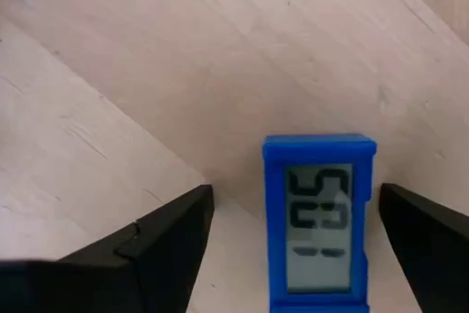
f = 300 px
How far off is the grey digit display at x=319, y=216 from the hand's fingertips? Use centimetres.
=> approx 2.3 centimetres
